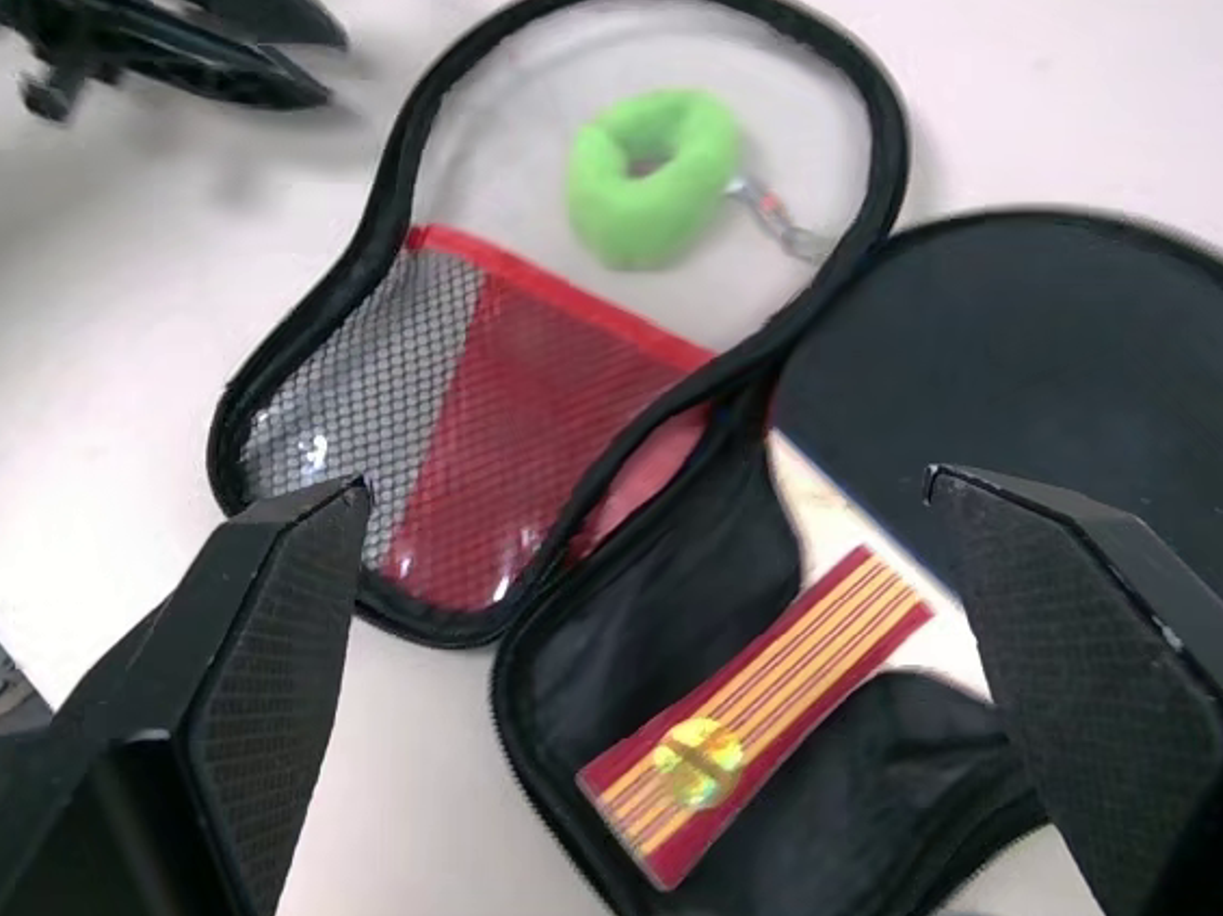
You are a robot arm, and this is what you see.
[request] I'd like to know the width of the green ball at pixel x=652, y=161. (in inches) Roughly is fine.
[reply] About 2 in.
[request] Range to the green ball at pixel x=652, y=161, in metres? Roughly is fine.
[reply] About 0.30 m.
